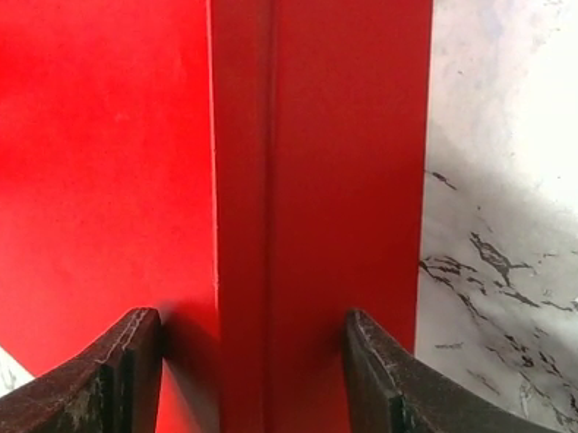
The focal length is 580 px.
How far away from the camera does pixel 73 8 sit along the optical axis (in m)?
0.172

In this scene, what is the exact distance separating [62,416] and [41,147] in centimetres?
14.5

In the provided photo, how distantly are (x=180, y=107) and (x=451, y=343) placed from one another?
0.097m

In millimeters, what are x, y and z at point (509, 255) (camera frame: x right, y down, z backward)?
(56, 10, -147)

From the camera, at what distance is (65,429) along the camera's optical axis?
0.252 feet

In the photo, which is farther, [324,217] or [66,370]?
[324,217]

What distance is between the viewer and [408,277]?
165 mm

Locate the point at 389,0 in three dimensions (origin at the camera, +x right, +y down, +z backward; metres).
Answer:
(0.025, -0.054, -0.148)

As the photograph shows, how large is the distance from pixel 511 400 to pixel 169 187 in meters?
0.103

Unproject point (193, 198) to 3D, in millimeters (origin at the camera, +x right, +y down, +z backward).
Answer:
(-21, -4, -127)

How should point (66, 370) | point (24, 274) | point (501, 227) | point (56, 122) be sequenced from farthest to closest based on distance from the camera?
1. point (24, 274)
2. point (56, 122)
3. point (501, 227)
4. point (66, 370)

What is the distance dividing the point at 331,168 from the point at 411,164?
3.2 cm

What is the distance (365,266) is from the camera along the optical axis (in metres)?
0.150

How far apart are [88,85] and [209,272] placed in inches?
3.07

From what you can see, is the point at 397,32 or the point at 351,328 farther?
the point at 397,32

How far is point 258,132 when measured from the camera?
12.5cm

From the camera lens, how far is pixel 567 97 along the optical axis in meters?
0.135

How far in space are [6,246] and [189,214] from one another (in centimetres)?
15.2

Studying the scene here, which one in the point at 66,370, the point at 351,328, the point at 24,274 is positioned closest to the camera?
the point at 66,370

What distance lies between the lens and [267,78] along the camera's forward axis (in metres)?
0.125

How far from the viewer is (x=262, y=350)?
13.0 centimetres

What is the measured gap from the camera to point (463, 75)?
155 millimetres
